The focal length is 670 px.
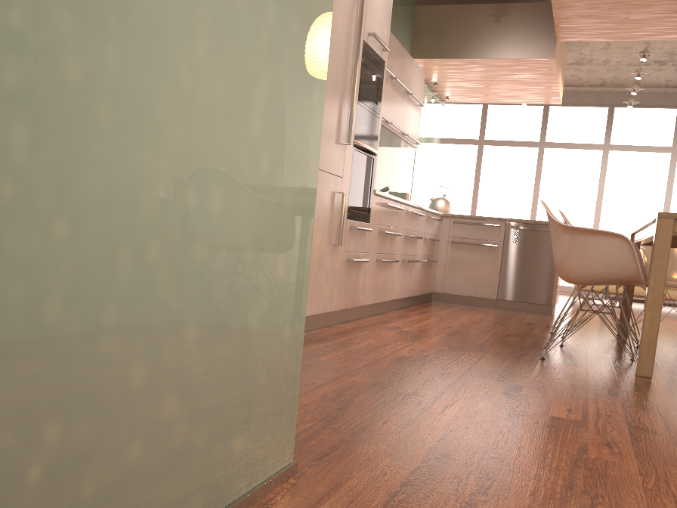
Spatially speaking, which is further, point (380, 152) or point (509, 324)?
point (380, 152)

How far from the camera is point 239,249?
1.16 m

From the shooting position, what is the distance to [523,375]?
2.99 metres

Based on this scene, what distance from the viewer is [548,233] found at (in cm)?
644

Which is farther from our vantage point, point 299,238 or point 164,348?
point 299,238

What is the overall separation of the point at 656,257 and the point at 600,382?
71cm

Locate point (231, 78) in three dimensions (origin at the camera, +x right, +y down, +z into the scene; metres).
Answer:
(-0.17, -0.28, 1.09)

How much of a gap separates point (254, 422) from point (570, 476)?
85 cm

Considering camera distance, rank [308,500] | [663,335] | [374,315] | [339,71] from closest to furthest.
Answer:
1. [308,500]
2. [339,71]
3. [374,315]
4. [663,335]

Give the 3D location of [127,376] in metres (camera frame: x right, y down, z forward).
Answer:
(-0.29, 0.17, 0.89)

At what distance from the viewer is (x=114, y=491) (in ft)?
2.90

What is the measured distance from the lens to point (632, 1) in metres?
5.89

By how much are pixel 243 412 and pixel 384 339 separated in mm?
2565

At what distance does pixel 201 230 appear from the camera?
1.04 m

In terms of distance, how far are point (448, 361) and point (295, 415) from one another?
72.3 inches

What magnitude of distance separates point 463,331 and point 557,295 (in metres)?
2.78

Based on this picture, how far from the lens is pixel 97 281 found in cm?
83

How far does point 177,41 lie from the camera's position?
0.95 m

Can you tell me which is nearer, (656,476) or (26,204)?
(26,204)

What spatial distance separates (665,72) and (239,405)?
1048cm

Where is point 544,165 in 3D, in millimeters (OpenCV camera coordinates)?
(3475, -1475, 11382)

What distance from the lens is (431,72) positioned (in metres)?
8.16

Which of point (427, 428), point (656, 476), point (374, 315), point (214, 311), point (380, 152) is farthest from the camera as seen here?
point (380, 152)
